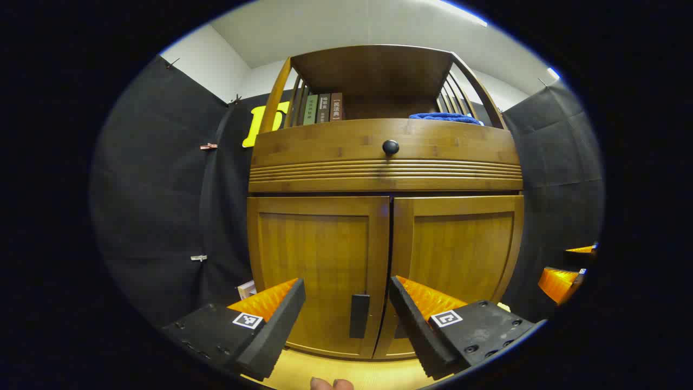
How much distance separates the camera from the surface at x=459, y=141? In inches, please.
about 9.4 in
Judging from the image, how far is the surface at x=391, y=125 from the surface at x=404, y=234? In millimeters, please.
about 210 mm
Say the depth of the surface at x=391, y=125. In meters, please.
about 0.270 m
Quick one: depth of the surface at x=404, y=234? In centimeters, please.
about 25.4 cm
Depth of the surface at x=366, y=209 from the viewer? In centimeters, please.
about 27.0 cm
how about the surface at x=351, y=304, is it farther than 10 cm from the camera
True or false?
true
